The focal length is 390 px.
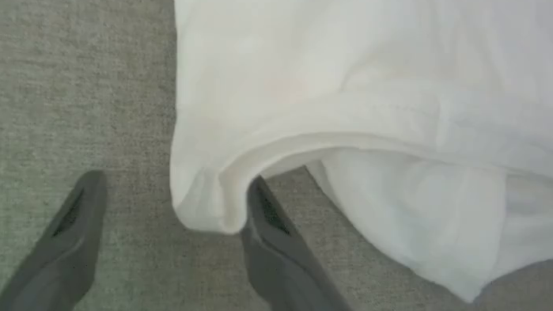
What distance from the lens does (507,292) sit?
0.694 ft

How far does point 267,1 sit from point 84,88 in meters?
0.066

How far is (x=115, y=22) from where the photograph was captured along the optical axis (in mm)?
120

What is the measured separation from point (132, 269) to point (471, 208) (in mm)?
131

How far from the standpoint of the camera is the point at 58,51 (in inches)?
4.29

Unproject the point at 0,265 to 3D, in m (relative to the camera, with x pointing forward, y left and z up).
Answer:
(0.098, 0.076, -0.032)

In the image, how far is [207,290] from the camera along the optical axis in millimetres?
129

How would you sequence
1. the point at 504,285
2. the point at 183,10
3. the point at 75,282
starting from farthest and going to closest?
the point at 504,285 → the point at 183,10 → the point at 75,282

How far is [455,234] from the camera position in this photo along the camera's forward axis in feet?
0.551

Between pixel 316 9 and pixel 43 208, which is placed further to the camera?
pixel 316 9

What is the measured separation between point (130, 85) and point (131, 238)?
0.049m

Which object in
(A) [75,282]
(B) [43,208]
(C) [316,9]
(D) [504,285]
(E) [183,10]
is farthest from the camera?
(D) [504,285]

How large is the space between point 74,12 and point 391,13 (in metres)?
0.118

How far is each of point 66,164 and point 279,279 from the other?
0.070 metres

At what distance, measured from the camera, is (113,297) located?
115mm

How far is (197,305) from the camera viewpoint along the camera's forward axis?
12.7 cm

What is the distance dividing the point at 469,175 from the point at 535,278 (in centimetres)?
9.0

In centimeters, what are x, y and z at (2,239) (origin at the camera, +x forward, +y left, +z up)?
(9.8, 7.6, -2.5)

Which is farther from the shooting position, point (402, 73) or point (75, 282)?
point (402, 73)

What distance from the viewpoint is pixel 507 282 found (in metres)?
0.212

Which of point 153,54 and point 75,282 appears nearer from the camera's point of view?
point 75,282

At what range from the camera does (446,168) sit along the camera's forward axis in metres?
0.168

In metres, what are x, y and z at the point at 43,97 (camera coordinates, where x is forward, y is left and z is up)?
(0.105, 0.069, 0.017)
